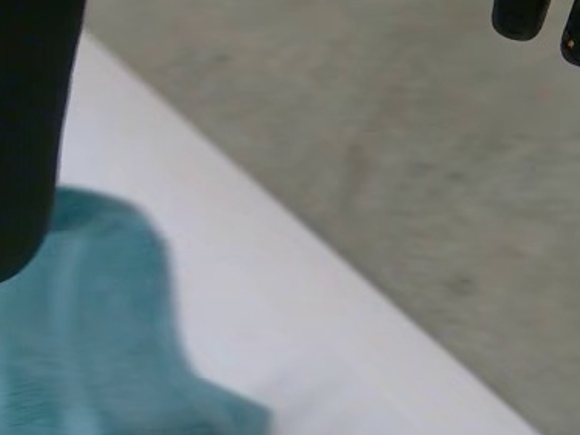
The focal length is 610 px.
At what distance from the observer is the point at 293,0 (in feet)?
2.430

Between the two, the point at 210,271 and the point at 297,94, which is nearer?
the point at 210,271

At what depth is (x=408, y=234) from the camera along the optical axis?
2.298ft

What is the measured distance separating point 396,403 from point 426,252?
0.199 meters

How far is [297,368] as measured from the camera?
1.722 ft

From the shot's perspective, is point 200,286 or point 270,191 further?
point 270,191

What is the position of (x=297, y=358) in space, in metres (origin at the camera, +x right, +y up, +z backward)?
(0.008, -0.123, -0.535)

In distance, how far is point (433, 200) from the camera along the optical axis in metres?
0.681

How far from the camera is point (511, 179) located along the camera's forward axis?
2.081 feet

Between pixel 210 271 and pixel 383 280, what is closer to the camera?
pixel 210 271

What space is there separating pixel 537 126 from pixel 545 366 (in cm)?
25.8

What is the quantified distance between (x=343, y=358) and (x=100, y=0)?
64.7 centimetres

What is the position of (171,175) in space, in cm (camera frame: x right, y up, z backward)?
(-13.0, 4.6, -68.0)

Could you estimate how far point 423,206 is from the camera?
687 mm

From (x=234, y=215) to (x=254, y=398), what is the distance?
10.09 inches

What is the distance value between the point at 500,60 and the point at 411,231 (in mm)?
213

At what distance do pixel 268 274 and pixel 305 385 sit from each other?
0.469 ft

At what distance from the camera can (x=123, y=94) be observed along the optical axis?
0.794 metres

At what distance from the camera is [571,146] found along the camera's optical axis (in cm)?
60.0

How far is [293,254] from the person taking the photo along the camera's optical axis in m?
0.681

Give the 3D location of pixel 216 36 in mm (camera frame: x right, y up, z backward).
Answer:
(-96, 240, -803)
